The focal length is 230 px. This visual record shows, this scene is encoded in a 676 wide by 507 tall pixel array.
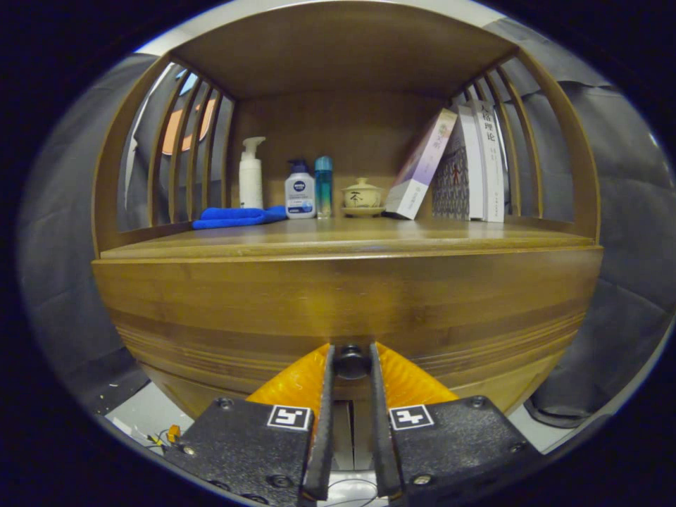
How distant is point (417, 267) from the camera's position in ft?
0.41

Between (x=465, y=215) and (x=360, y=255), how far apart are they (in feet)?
0.94

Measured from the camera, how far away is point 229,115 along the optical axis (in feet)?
1.28

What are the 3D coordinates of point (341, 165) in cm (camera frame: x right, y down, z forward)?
(0.6, -21.7, 45.2)

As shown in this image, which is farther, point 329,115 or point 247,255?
point 329,115

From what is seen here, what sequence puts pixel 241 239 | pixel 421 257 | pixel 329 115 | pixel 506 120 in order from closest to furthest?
pixel 421 257 → pixel 241 239 → pixel 506 120 → pixel 329 115

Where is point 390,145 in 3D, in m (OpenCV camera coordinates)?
(0.111, -0.274, 0.435)

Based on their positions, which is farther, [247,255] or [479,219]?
[479,219]

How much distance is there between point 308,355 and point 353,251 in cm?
7.8

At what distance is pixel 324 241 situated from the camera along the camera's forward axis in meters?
0.14

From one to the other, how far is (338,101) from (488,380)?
620 millimetres

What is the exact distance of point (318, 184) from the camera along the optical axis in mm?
435

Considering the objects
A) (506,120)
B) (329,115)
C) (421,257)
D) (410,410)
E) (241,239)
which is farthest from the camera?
(329,115)

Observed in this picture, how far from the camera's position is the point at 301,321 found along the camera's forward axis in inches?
5.36

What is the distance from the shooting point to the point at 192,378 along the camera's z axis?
0.506 ft

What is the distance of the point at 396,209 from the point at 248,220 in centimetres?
22.8

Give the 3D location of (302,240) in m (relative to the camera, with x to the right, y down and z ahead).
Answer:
(-0.023, -0.010, 0.143)

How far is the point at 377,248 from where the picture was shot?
0.13m

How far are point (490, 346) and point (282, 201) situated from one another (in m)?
0.47

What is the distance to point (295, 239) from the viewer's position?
0.503ft

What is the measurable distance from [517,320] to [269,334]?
191 millimetres

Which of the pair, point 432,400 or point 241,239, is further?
point 241,239

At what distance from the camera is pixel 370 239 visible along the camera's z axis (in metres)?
0.13
